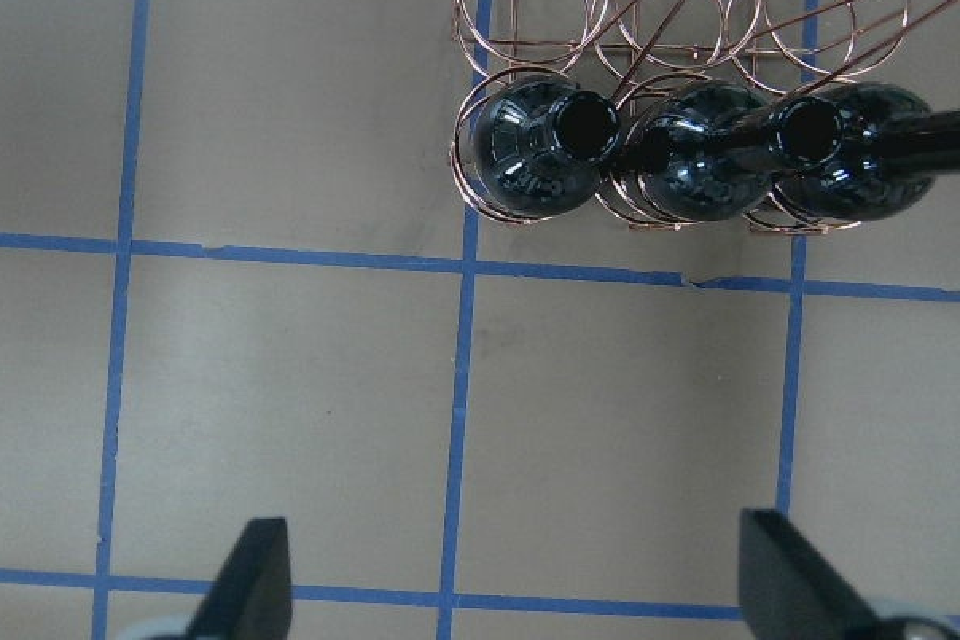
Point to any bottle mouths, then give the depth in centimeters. <588, 129>, 27.0 centimeters
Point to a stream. I can't see the stream here.
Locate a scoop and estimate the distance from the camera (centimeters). There isn't a scoop in this view.
